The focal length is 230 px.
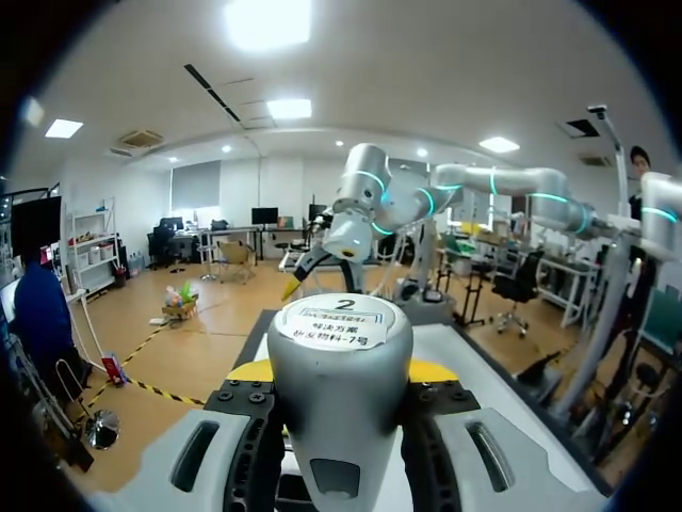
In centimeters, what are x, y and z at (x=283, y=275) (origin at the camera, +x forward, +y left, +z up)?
(386.8, 110.3, -20.5)

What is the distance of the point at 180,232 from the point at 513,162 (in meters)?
8.01

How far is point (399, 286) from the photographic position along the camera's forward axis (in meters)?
2.52

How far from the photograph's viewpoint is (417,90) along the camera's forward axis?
6.609ft

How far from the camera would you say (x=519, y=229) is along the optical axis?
12.872 ft

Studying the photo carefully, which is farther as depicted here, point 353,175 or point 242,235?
point 242,235

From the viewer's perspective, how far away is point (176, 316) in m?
2.00

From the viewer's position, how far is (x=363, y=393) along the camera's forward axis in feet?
0.20

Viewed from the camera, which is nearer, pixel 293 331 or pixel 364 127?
pixel 293 331

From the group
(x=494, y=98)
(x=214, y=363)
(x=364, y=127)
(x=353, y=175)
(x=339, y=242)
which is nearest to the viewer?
(x=339, y=242)

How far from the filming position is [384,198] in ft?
1.60

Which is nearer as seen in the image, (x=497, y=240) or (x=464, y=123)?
(x=464, y=123)

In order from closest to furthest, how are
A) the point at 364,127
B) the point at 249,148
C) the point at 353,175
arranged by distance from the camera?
the point at 353,175 < the point at 364,127 < the point at 249,148

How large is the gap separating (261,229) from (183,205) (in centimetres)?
220.6

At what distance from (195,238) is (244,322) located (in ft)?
10.84

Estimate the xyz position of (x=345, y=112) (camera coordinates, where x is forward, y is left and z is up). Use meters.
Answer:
(2.849, 0.014, 2.283)

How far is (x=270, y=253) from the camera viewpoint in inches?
192.67

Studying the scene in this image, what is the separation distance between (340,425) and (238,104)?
3355mm

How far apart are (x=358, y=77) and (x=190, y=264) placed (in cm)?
494.1

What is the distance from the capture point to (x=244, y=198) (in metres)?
4.66

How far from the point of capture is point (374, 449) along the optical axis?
6.7 centimetres

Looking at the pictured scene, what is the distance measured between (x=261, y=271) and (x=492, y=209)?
5.10m

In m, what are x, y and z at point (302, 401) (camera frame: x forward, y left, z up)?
(0.063, 0.015, -0.045)
